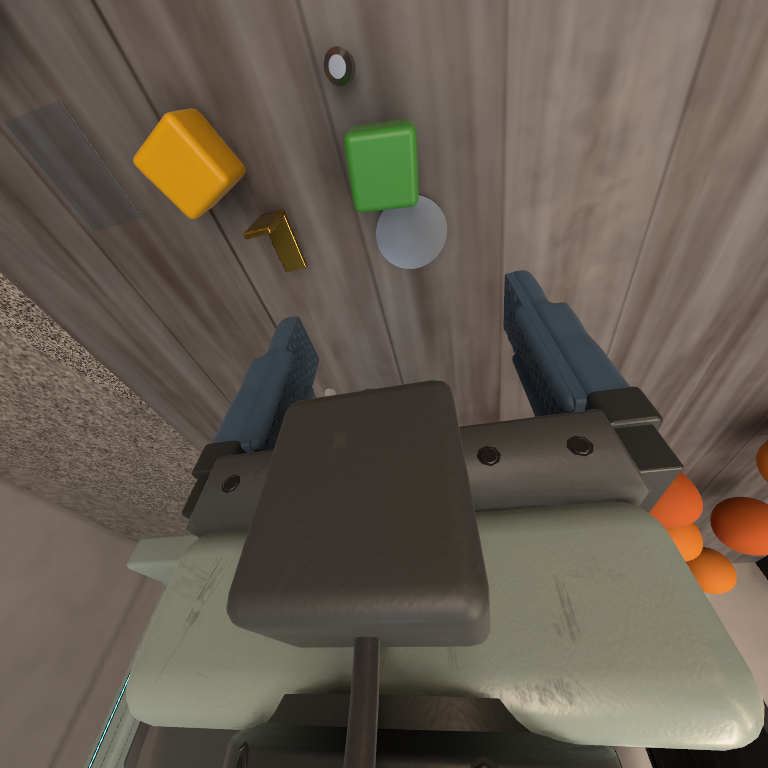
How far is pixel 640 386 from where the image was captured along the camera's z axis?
47.1 cm

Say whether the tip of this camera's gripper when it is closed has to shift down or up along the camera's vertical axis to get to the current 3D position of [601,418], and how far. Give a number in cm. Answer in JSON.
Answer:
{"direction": "down", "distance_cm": 3.8}

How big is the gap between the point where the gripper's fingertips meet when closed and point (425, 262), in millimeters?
218

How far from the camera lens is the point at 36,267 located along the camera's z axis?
14.30 inches

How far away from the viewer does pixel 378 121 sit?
267 mm

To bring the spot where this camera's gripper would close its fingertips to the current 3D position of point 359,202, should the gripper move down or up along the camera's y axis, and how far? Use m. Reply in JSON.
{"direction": "up", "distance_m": 0.119}

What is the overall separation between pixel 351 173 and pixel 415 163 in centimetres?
5.0

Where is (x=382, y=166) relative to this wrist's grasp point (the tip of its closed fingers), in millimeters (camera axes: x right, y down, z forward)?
(-10, -137, 91)

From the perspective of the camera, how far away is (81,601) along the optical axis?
2.715 meters

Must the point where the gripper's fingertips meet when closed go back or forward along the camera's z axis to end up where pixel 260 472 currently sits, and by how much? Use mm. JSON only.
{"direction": "back", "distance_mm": 77}

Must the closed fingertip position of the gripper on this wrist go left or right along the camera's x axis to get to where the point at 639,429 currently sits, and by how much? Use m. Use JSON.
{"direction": "right", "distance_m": 0.051}

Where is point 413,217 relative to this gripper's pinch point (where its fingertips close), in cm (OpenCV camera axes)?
(2.0, -13.3, 15.9)

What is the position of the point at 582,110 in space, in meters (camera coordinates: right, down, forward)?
(0.161, -0.221, 0.259)

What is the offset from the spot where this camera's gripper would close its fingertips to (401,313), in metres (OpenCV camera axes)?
(0.013, -0.056, 0.239)

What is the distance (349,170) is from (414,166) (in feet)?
0.167

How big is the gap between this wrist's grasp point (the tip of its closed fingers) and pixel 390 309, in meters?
0.243

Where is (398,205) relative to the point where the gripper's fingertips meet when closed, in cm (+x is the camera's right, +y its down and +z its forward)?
(0.4, -11.8, 11.1)

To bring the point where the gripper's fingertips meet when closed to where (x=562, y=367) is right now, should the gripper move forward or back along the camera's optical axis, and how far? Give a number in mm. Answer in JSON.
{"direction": "back", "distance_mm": 62}

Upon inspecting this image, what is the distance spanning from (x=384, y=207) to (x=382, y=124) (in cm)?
5.7

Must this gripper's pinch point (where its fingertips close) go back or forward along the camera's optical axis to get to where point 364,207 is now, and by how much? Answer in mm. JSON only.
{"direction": "forward", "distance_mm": 112}
